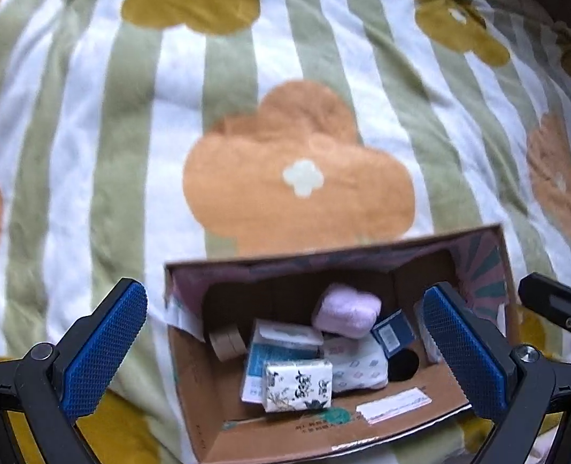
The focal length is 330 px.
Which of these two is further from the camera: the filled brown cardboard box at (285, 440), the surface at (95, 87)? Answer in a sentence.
That's the surface at (95, 87).

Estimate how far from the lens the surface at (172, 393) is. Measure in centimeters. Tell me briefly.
31.6 centimeters or so.

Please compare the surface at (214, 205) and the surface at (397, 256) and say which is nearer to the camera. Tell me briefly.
The surface at (397, 256), I think.

